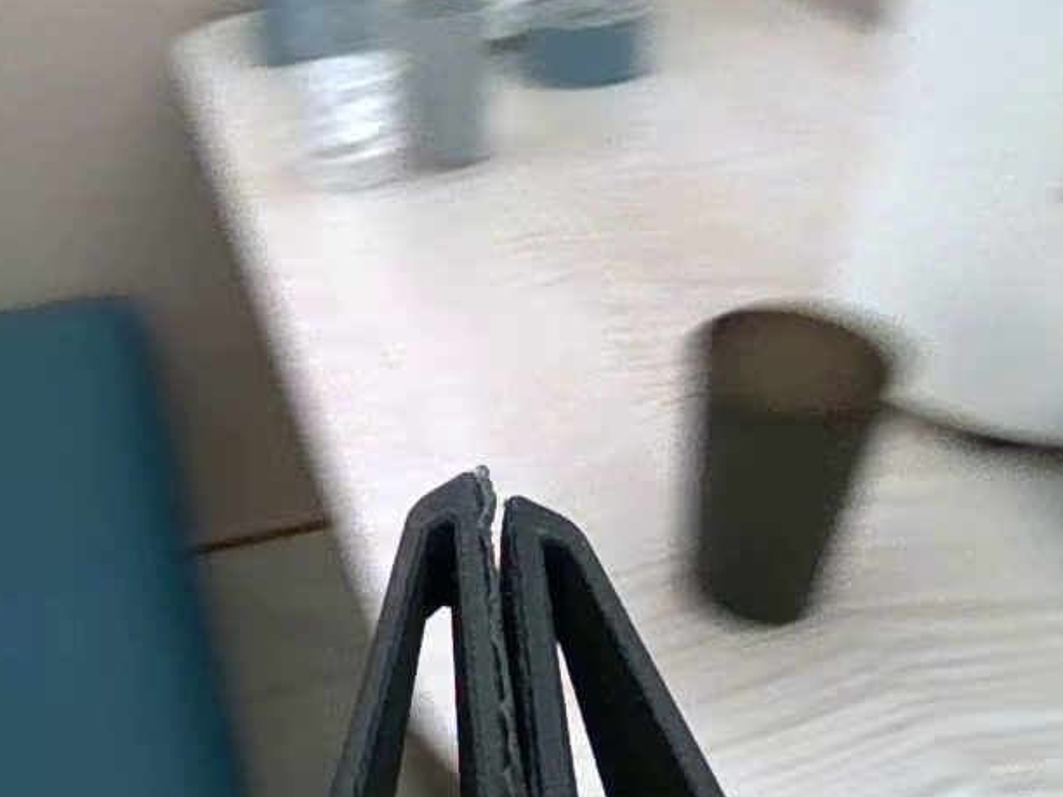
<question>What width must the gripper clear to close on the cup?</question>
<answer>6.2 centimetres</answer>
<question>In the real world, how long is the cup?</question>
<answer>13.0 centimetres</answer>
